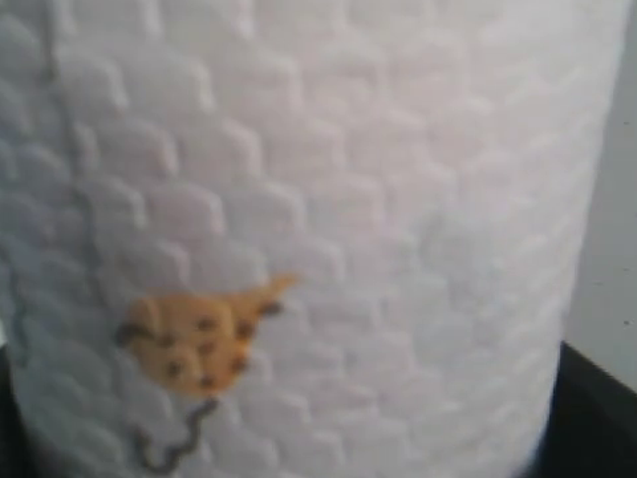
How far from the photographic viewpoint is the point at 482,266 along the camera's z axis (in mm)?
63

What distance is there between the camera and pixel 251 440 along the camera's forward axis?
0.215ft

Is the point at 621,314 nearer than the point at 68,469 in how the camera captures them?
No

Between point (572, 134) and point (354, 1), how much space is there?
2.7cm

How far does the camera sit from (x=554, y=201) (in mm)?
65

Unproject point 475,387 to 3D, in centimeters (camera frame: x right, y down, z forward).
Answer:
(1.6, 1.5, 7.0)

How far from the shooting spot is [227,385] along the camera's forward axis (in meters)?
0.062

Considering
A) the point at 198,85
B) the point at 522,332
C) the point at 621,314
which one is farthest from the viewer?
the point at 621,314

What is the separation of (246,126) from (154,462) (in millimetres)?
37

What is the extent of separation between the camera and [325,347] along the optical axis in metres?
0.062

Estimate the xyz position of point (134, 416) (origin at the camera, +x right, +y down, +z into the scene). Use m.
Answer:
(-0.018, 0.017, 0.066)

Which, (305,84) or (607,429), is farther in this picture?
(607,429)

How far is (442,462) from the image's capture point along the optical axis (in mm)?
73

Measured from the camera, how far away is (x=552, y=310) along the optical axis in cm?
7.3

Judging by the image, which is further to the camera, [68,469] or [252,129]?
[68,469]

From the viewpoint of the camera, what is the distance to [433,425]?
7.0 cm

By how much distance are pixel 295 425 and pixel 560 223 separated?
1.31 inches

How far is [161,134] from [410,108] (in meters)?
0.020

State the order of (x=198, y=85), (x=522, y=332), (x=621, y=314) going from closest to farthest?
(x=198, y=85) → (x=522, y=332) → (x=621, y=314)

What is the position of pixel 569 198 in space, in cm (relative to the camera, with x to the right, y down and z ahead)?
(2.5, -0.4, 6.7)

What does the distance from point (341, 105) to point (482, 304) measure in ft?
0.085

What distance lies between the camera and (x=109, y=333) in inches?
2.44
